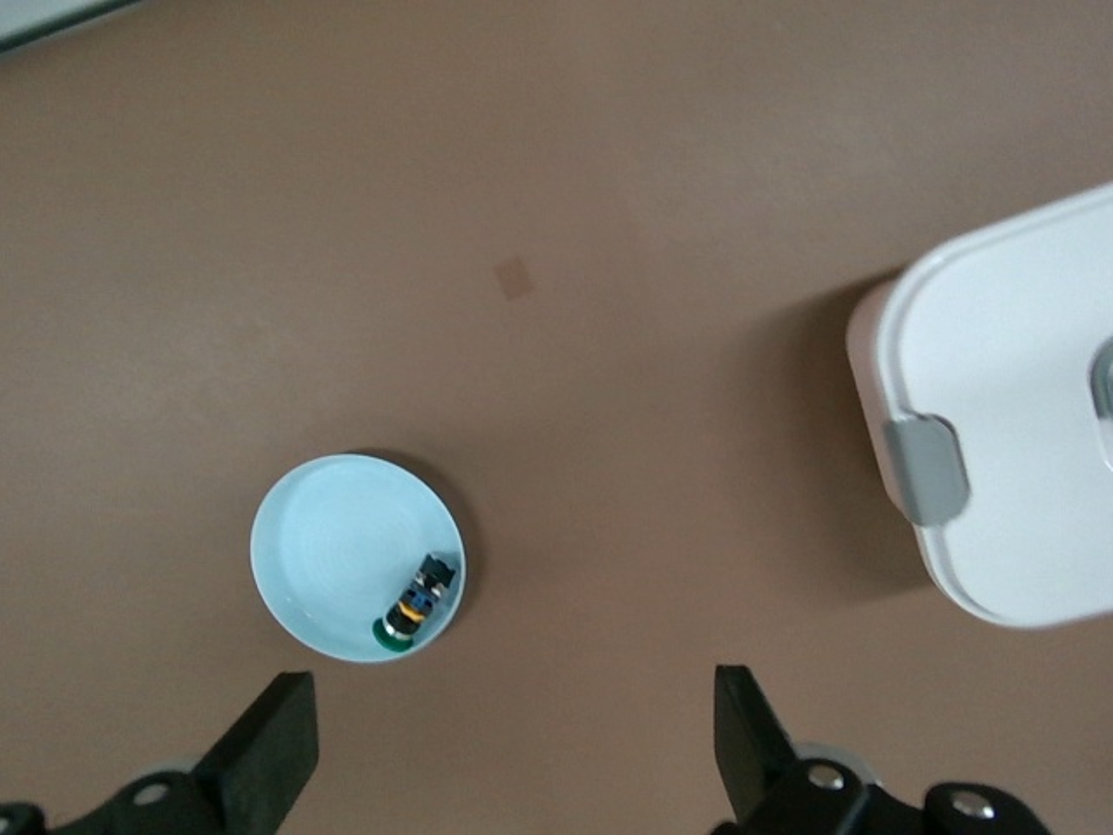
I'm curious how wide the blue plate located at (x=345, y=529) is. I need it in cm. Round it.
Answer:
About 18 centimeters.
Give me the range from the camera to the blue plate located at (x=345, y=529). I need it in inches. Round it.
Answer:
About 23 inches.
